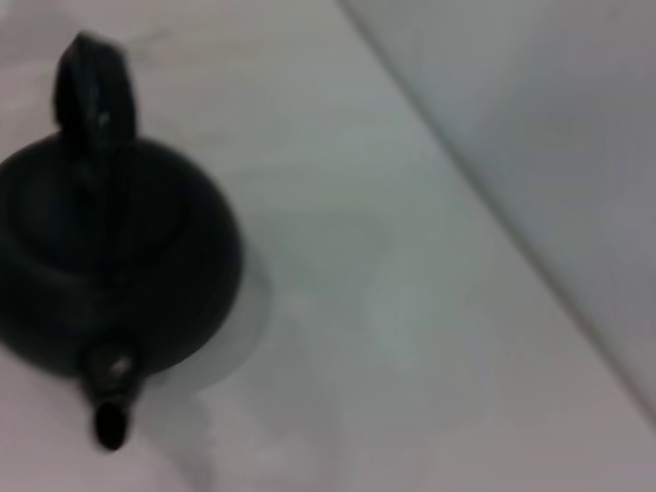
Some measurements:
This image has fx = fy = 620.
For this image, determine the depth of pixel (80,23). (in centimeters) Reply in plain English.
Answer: The distance between the lens and pixel (80,23) is 44.6 cm.
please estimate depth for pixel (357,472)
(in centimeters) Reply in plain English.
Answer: The camera is separated from pixel (357,472) by 30.8 cm.
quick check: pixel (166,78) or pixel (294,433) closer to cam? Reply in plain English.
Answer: Measured from the camera, the closer of pixel (166,78) and pixel (294,433) is pixel (294,433).
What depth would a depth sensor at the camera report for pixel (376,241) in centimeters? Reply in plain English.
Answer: Pixel (376,241) sits 39.0 cm from the camera.
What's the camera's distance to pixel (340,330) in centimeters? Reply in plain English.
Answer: From the viewpoint of this photo, pixel (340,330) is 35.0 cm away.
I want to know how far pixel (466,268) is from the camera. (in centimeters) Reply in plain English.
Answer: Measured from the camera, pixel (466,268) is 39.2 cm away.
